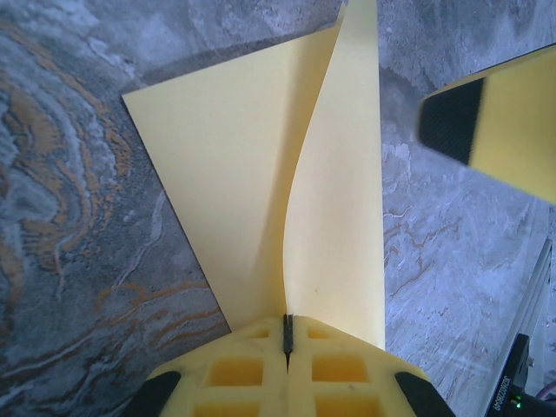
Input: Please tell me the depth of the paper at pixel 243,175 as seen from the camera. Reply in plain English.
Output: The paper at pixel 243,175 sits 8.2 cm from the camera.
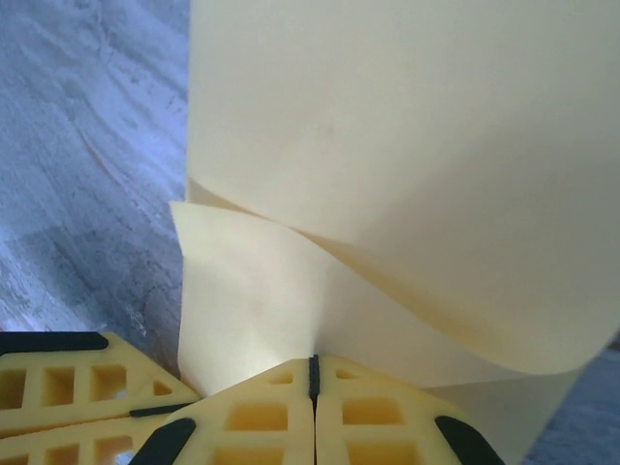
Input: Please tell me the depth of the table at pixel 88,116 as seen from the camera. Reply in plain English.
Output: The table at pixel 88,116 sits 11.8 cm from the camera.
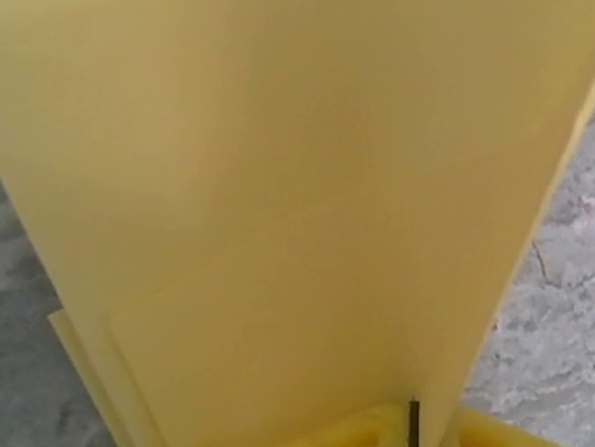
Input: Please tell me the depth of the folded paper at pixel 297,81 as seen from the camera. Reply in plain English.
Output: The folded paper at pixel 297,81 sits 8.1 cm from the camera.
